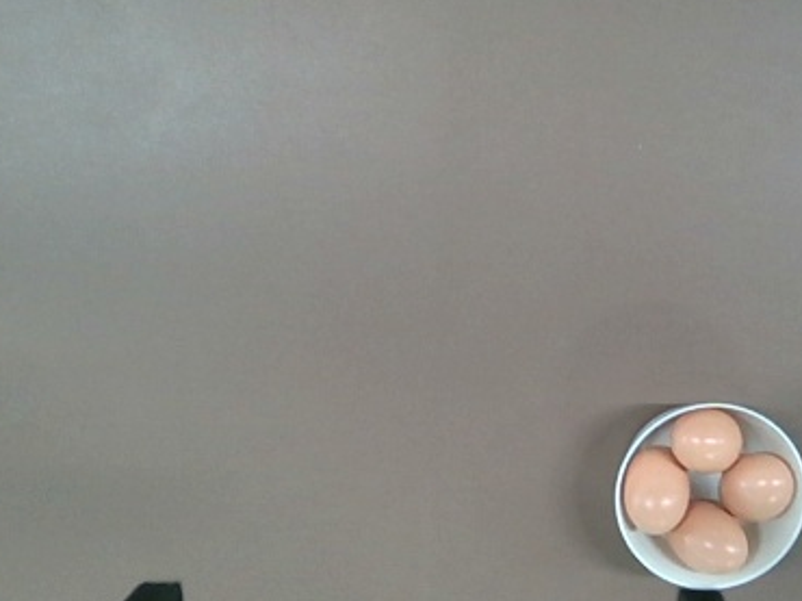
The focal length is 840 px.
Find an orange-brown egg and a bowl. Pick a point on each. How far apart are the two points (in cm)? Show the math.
Orange-brown egg: pixel (759, 482), depth ≈ 51.2 cm
Bowl: pixel (770, 536), depth ≈ 52.0 cm
Gap in the image plane ≈ 3.7 cm
Depth gap = 52.0 - 51.2 = 0.8 cm
Distance = √(gap in the image plane² + depth gap²) = √(3.7² + 0.8²) = 3.8 cm
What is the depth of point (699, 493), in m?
0.54
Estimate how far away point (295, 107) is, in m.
0.54
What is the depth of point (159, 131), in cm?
54.0
